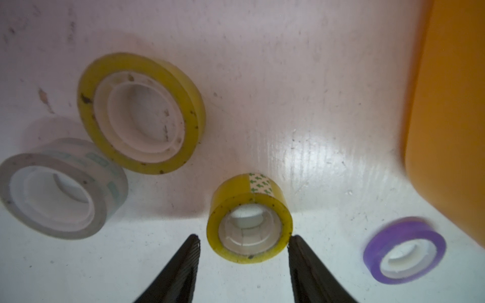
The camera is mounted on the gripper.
Input: Which direction should a lid resting on the yellow tape roll at column 122, row 75 be shifted in the image to cover the purple roll at column 405, row 250 instead, right or left?
A) right
B) left
Output: A
Input: Plotting raw top-origin pixel (x, y) centers on a standard y-up chart, which point sits nearer the chart's bottom, the yellow tape roll at column 122, row 75 or the purple roll at column 405, row 250?
A) the purple roll
B) the yellow tape roll
Output: B
Input: If motion from the purple roll at column 405, row 250's position to the yellow tape roll at column 122, row 75's position continued one more equal step, would it end up to the left or right of the yellow tape roll at column 122, row 75?
A) right
B) left
Output: B
Input: Which of the purple roll at column 405, row 250 or the yellow tape roll at column 122, row 75 survives longer if the picture is cropped downward from its top?
A) the yellow tape roll
B) the purple roll
Output: B
